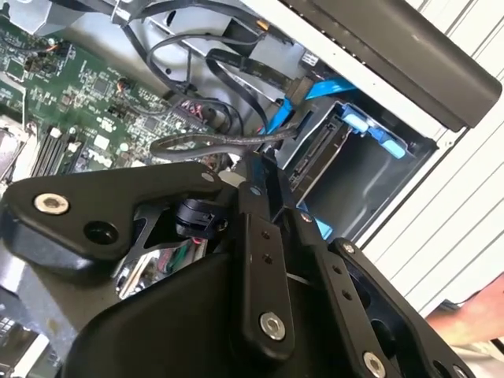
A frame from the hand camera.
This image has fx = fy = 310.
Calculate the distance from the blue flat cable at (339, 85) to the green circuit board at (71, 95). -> 27.1 cm
